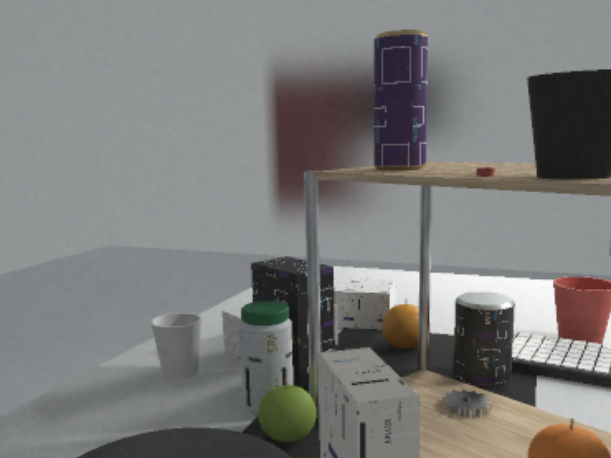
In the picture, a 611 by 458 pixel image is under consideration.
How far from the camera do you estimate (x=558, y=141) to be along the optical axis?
463 mm

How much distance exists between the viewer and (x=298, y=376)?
743mm

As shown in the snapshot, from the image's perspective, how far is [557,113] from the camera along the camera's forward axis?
1.505 ft

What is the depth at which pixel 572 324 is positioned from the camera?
91.3cm

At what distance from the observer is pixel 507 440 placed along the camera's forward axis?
0.63 m

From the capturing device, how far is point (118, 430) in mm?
677
